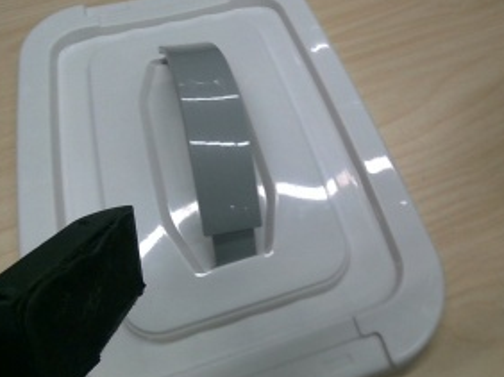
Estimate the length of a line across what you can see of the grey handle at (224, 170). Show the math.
True size ≈ 9.5 cm
Opposite edges: (198, 46), (243, 255)
Size in the image = √((243 - 198)² + (255 - 46)²) = 214 px
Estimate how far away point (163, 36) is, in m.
0.230
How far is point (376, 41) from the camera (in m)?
0.238
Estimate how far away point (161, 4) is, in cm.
23.4
